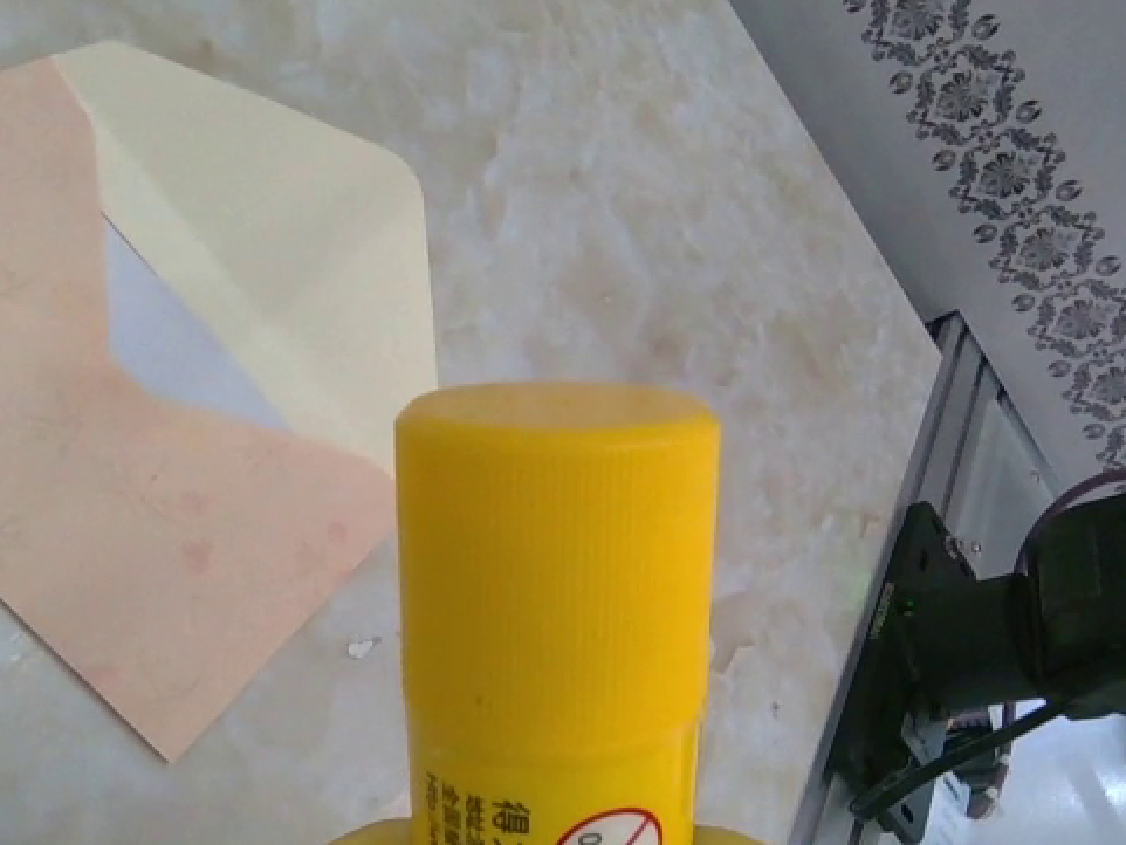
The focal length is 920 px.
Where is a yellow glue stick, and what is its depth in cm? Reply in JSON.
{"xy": [555, 504], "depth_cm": 5.6}
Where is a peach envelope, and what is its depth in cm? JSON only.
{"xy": [125, 328], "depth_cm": 24.8}
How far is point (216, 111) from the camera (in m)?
0.29
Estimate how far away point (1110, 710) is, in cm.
39.6
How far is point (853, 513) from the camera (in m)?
0.49
